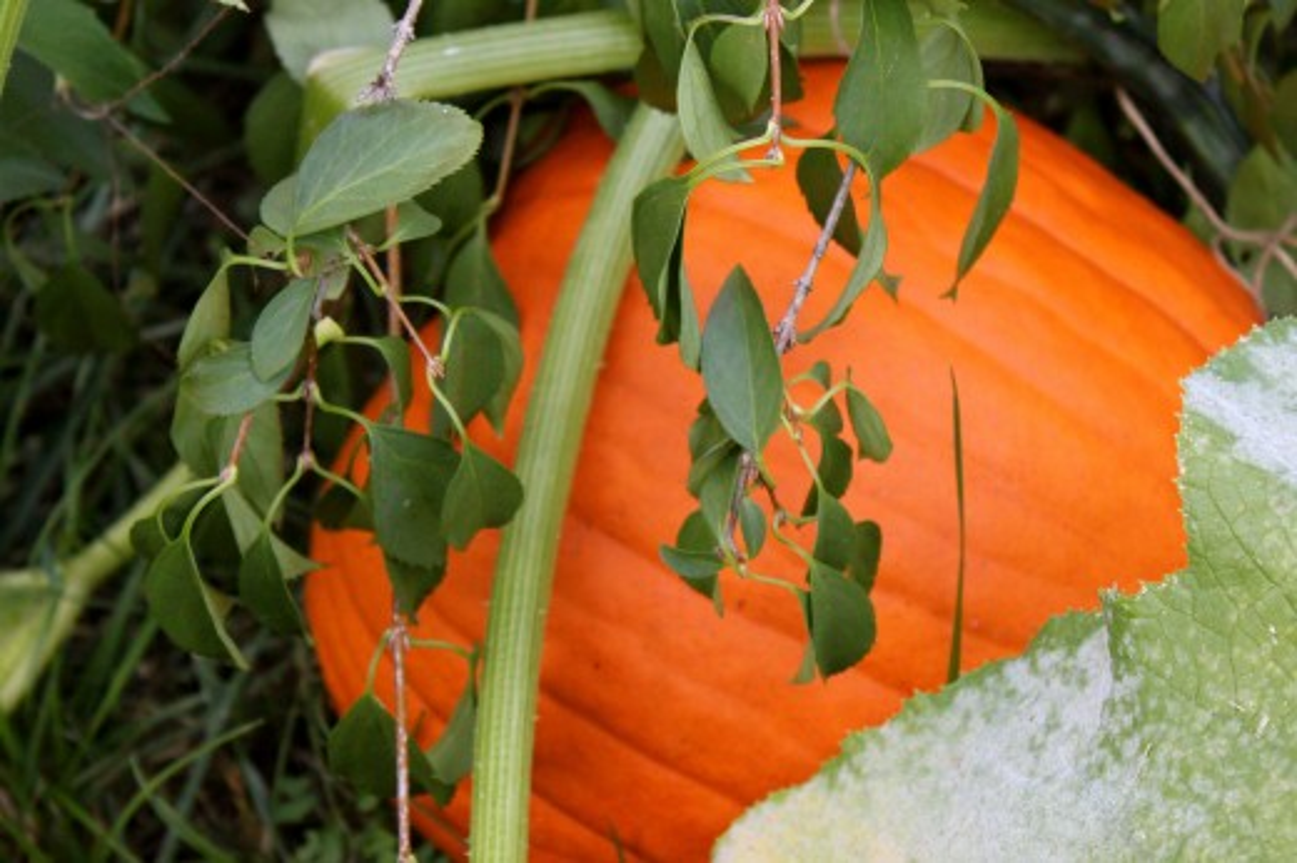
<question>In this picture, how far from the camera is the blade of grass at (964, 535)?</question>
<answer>112.6cm or so.</answer>
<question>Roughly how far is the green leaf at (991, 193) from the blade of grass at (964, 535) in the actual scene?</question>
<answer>Straight line: 14.3cm.</answer>
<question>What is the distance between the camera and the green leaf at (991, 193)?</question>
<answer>103.9cm.</answer>
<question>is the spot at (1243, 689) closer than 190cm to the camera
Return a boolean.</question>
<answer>true</answer>
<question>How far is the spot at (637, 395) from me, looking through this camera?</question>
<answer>Close to 116.4cm.</answer>
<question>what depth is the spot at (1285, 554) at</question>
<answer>About 95.2cm.</answer>
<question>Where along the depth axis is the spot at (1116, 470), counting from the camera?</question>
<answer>Maybe 114.8cm.</answer>
